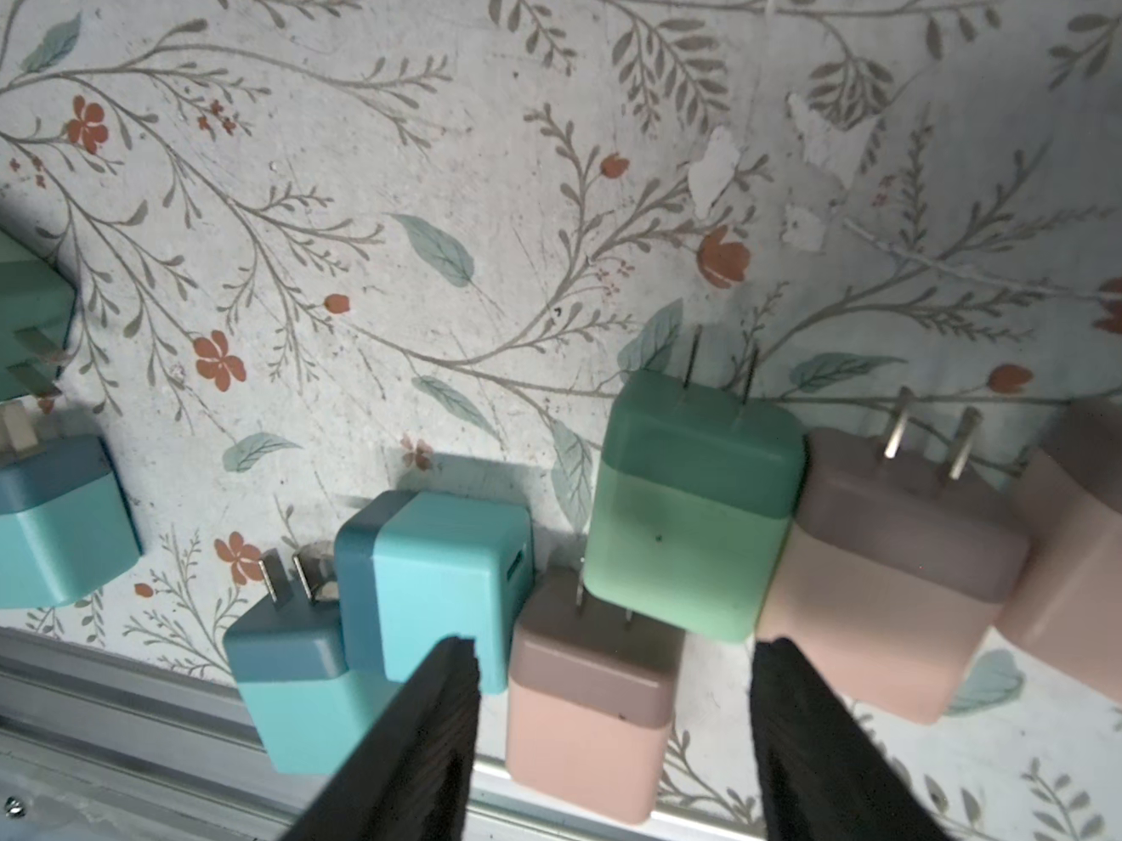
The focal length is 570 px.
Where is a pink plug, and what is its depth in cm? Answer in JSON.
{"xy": [591, 691], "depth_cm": 13.5}
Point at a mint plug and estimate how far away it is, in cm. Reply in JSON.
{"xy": [691, 514], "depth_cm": 12.1}
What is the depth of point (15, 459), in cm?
17.6
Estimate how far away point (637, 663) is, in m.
0.134
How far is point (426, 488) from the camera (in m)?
0.167
